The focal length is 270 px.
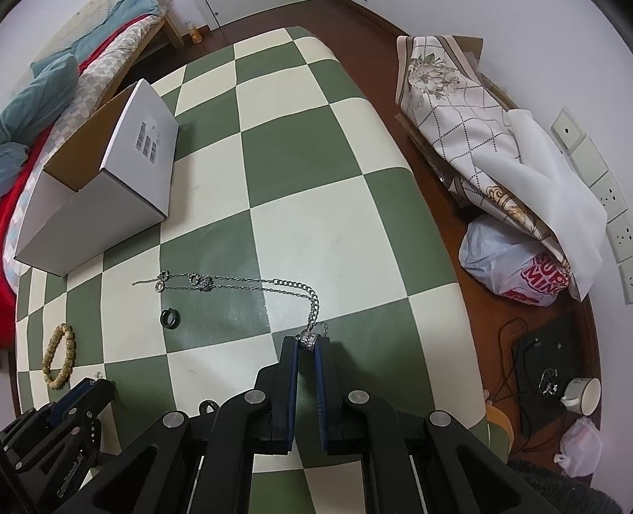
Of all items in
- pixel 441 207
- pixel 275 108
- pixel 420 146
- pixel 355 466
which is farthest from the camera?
pixel 441 207

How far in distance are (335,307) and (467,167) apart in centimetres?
45.2

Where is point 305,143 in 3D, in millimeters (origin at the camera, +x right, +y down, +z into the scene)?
(-8, -82, 179)

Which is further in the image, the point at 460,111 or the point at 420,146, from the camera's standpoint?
the point at 420,146

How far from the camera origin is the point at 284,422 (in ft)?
0.214

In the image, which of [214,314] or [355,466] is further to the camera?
[214,314]

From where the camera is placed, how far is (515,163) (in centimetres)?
34.6

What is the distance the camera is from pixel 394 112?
0.759 meters

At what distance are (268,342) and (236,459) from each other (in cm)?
9.2

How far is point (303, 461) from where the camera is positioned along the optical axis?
111mm

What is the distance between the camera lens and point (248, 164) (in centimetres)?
18.1

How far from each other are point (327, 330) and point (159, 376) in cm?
11.6

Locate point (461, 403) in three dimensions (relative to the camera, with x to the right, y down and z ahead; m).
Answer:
(0.078, 0.075, 0.109)

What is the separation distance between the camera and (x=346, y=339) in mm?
131

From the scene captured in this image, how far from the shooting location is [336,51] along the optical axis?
3.105 feet

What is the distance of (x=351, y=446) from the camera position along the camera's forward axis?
60mm

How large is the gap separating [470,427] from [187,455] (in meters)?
0.137
